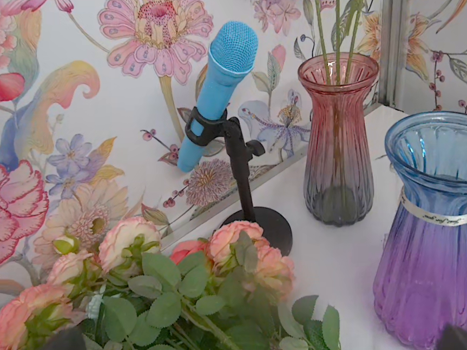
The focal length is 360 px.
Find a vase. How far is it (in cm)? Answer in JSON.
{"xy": [457, 158], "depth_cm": 32.4}
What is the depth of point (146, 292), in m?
0.388
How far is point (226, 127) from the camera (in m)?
0.421
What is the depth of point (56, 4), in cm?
38.8
